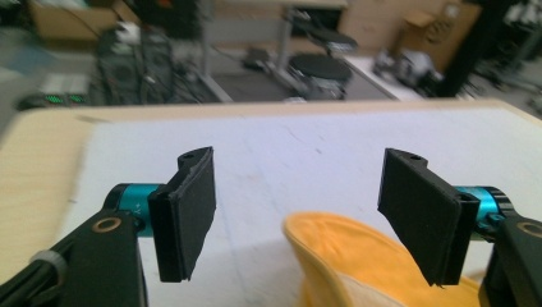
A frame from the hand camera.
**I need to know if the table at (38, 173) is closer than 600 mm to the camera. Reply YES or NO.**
YES

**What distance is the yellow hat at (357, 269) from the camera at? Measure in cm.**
About 21.0 cm.

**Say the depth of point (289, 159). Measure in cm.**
35.2 cm or so.

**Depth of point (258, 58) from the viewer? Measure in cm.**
Close to 243.8 cm.

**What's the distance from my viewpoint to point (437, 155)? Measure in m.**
I'd say 0.411 m.

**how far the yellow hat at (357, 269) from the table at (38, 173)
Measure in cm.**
33.5 cm

